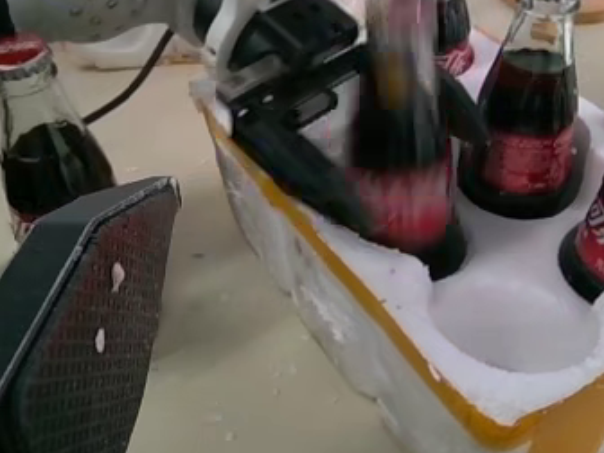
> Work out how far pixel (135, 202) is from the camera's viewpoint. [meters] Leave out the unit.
0.088
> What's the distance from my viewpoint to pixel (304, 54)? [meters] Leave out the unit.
0.286
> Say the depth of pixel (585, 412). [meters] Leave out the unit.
0.258
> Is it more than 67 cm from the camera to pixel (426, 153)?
No
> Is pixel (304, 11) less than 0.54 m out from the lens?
Yes
